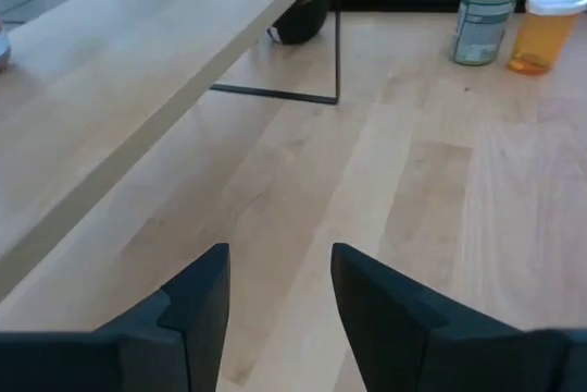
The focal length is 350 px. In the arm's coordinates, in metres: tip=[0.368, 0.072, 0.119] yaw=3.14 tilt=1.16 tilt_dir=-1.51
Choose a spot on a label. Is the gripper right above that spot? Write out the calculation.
Label: pixel (483, 17)
Where the gripper would land: below the image
Offset right in the image ≈ 0.218 m
Offset up in the image ≈ 0.309 m
Image right, in the arm's axes = (cos(yaw), sin(yaw)) = (cos(3.14), sin(3.14)) = (-1.000, 0.002)
Image up, in the arm's axes = (-sin(yaw), cos(yaw)) = (-0.002, -1.000)
Move = offset right · image right + offset up · image up = 0.218 · (-1.000, 0.002) + 0.309 · (-0.002, -1.000) = (-0.219, -0.309) m
Goal = tip + move = (0.368, 0.072) + (-0.219, -0.309) = (0.149, -0.237) m
Distance to move = √((-0.219)² + (-0.309)²) = 0.379 m
Lined up (within 0.02 m)? 0.379 ≥ 0.02, so no
